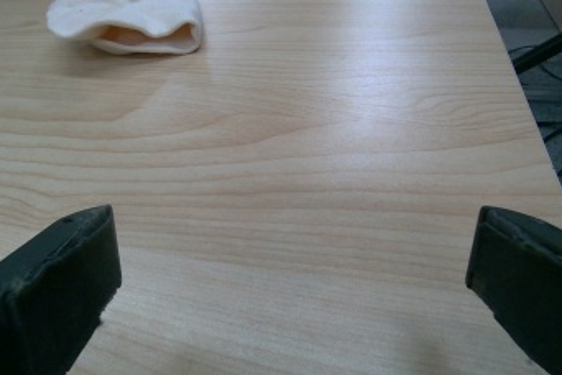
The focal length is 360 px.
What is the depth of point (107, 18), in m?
0.218
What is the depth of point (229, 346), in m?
0.111
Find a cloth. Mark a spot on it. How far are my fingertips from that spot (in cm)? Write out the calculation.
Where the fingertips would meet: pixel (292, 217), depth ≈ 11.2 cm
Cloth: pixel (127, 27), depth ≈ 21.7 cm
Ahead = object depth - fingertip depth = 21.7 - 11.2 = 10.5 cm
Right of the fingertips ≈ -9.2 cm
Down from the fingertips ≈ -11.0 cm
Total distance = √(ahead² + right² + down²) = √(10.5² + (-9.2)² + (-11.0)²) = 17.8 cm
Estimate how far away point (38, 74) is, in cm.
22.9
